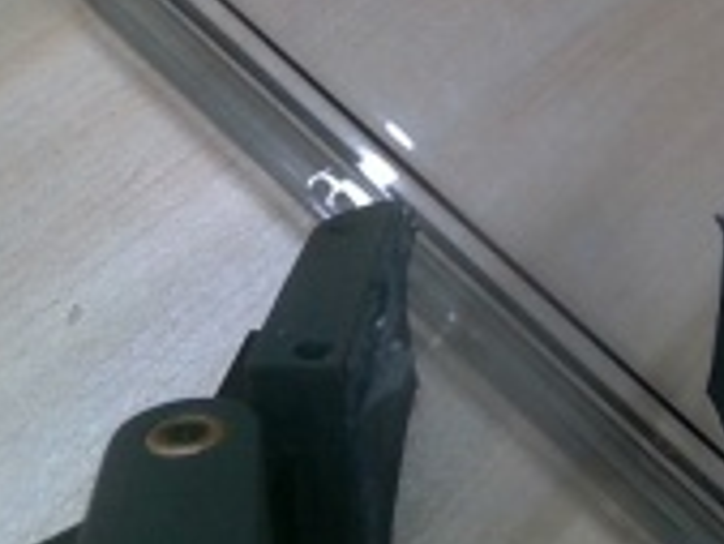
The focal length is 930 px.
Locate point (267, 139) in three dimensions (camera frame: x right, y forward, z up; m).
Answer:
(-0.012, 0.123, 0.017)

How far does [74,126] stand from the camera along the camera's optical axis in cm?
12.1

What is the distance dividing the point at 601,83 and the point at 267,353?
80 millimetres

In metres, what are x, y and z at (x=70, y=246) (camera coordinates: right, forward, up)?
(-0.034, 0.115, 0.003)

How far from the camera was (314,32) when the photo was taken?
0.425 feet

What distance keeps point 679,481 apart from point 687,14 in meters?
0.072

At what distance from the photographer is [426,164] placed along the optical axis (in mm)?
124

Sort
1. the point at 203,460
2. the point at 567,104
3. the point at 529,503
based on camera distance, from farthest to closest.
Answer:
the point at 567,104 > the point at 529,503 > the point at 203,460

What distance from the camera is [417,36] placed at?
131mm

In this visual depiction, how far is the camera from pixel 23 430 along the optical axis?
108 mm

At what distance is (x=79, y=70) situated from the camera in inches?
4.85

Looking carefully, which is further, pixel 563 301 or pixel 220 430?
pixel 563 301

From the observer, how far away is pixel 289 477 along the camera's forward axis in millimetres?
73

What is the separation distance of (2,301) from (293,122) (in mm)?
41

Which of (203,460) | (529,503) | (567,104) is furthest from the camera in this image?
(567,104)

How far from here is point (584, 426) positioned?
0.113 metres

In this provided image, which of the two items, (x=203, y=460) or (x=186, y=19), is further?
(x=186, y=19)

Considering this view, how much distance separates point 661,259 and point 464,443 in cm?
3.8

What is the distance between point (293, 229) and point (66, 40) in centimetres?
3.9

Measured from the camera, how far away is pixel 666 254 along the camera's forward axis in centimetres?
12.4

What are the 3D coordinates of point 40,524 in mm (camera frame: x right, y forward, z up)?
(-33, 105, -27)

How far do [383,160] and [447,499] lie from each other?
4.4 centimetres

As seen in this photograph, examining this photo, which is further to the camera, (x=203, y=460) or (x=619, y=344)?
(x=619, y=344)
